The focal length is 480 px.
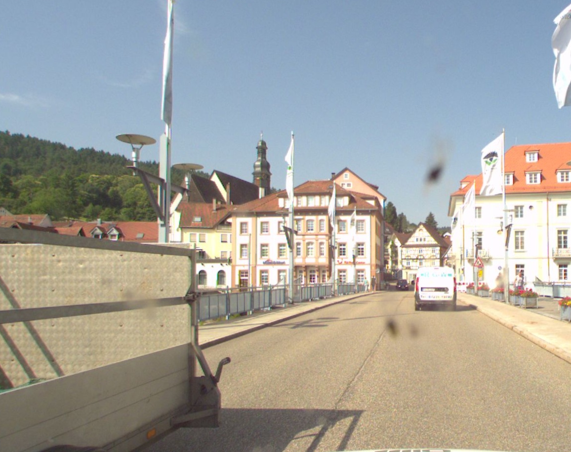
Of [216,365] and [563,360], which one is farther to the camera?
[563,360]

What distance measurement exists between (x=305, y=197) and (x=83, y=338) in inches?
2389

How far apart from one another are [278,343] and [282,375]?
3283mm

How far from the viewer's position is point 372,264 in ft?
202

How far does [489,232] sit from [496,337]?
138 ft

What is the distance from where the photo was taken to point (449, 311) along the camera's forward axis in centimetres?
1756

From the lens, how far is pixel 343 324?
13795 millimetres

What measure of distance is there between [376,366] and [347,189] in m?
66.6

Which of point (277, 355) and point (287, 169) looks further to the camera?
point (287, 169)

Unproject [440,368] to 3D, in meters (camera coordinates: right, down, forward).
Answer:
(2.34, 2.13, 6.85)

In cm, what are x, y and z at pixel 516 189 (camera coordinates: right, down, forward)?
(2463, -404, 4765)

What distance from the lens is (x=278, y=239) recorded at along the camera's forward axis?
217 ft

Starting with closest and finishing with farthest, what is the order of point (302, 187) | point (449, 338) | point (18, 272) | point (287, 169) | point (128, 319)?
point (128, 319) → point (18, 272) → point (449, 338) → point (287, 169) → point (302, 187)

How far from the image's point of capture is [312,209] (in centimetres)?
6412

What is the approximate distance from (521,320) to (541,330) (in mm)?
2453

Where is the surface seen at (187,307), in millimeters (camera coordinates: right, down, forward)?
(-770, 677, 4263)

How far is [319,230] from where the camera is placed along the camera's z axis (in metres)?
63.7

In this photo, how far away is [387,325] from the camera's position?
1317cm

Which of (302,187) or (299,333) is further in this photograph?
(302,187)

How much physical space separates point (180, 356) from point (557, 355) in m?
6.65

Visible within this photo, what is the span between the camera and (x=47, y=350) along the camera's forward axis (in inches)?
182

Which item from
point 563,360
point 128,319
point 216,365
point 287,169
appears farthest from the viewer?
point 287,169

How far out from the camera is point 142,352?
4.24m
